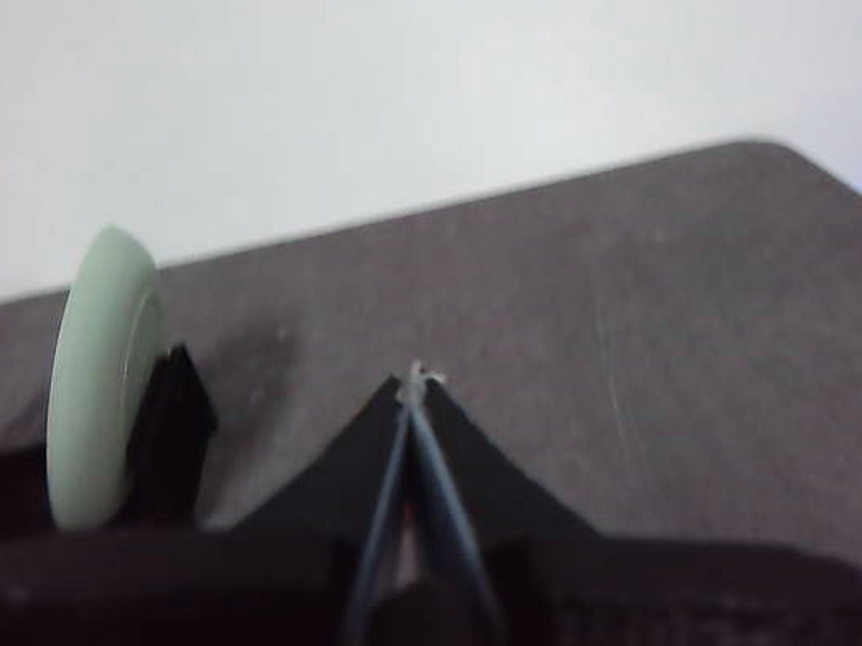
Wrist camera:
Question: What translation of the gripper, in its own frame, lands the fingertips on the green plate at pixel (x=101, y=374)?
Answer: left by 170 millimeters, down by 136 millimeters, forward by 234 millimeters

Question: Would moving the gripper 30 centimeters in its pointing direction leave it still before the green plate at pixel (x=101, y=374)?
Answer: no

